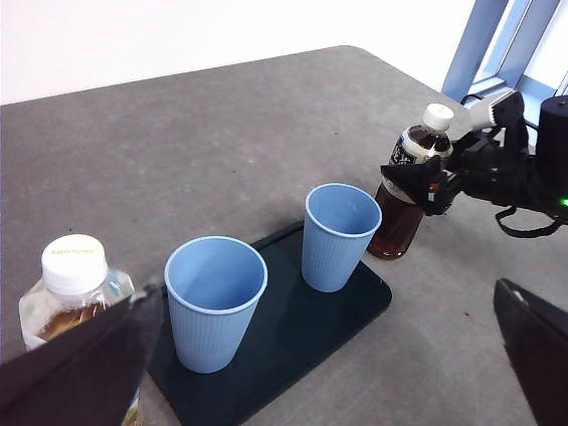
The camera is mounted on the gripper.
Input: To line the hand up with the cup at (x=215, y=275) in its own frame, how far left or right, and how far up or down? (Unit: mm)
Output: left by 107 mm / down by 158 mm
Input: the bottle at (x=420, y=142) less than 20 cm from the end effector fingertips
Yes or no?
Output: no
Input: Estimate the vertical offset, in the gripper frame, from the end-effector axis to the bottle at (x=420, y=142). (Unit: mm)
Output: down by 59 mm
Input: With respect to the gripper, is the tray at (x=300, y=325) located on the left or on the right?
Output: left
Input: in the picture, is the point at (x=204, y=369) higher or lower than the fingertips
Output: lower
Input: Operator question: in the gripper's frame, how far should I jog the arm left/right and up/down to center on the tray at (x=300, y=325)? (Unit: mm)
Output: left by 33 mm / down by 242 mm
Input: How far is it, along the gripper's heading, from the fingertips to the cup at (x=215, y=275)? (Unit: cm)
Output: 26.6 cm
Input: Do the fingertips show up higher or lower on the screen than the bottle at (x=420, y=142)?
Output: lower
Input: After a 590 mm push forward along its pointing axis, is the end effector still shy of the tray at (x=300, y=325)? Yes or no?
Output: no
